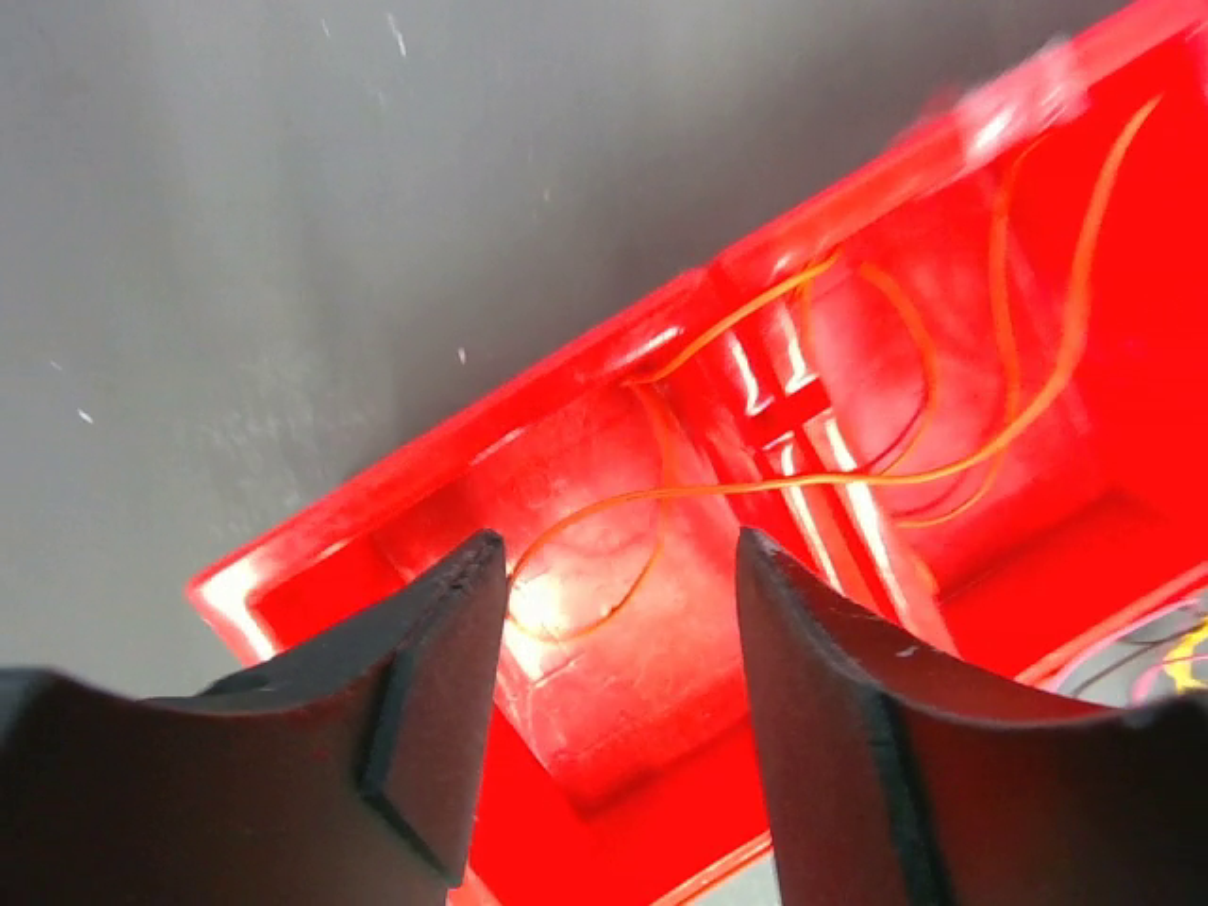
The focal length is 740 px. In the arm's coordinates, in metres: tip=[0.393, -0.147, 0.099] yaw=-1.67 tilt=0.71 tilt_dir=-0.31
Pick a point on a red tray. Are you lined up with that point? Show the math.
Red tray: at (623, 778)
Going straight down, the gripper lands at: (575, 470)
Gap right in the image ≈ 0.015 m
Gap up in the image ≈ -0.111 m
Image right, in the arm's axes = (cos(yaw), sin(yaw)) = (cos(-1.67), sin(-1.67)) = (-0.099, -0.995)
Image up, in the arm's axes = (-sin(yaw), cos(yaw)) = (0.995, -0.099)
Move = gap right × image right + gap up × image up = 0.015 × (-0.099, -0.995) + (-0.111) × (0.995, -0.099) = (-0.112, -0.004) m
New position = tip + move = (0.393, -0.147) + (-0.112, -0.004) = (0.281, -0.151) m
Distance to move = √((-0.112)² + (-0.004)²) = 0.112 m
Lined up (within 0.02 m)? 0.112 ≥ 0.02, so no
